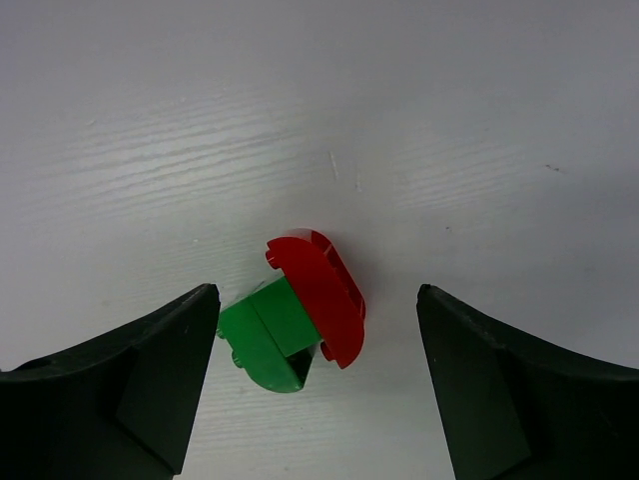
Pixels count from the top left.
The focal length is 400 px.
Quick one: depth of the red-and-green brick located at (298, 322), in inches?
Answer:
Around 6.7 inches
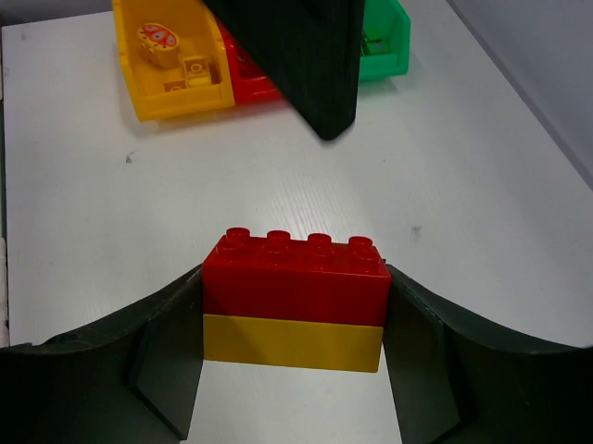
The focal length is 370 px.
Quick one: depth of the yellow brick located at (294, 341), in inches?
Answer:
Around 4.9 inches
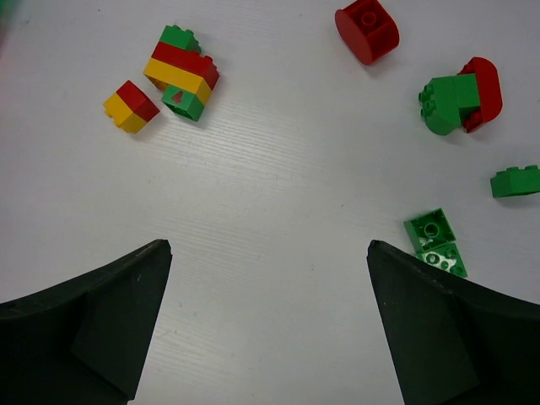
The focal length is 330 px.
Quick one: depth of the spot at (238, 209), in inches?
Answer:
Around 13.4 inches
